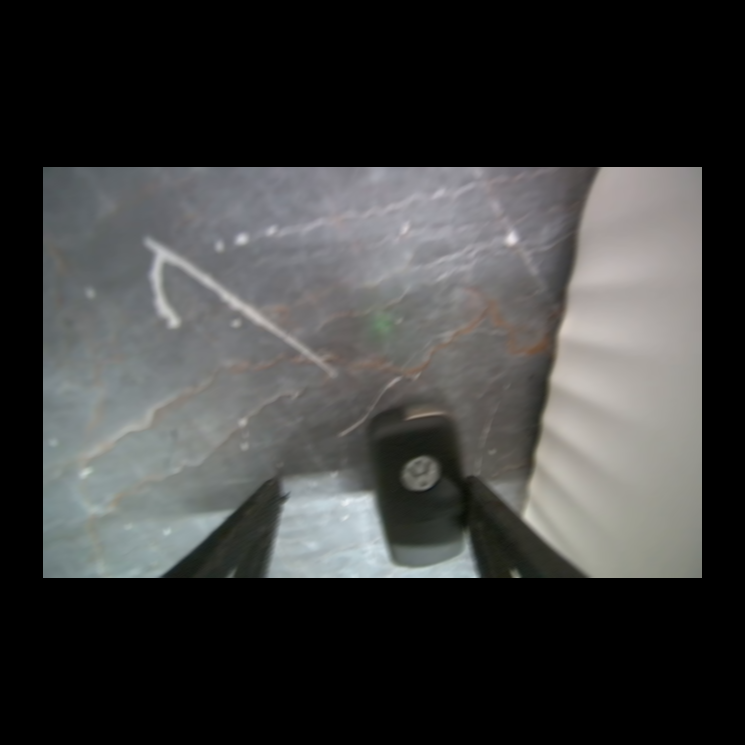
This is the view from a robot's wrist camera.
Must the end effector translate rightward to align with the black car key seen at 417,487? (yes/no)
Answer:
yes
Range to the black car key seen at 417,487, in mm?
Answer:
83
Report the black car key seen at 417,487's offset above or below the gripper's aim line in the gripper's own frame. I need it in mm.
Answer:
13 up
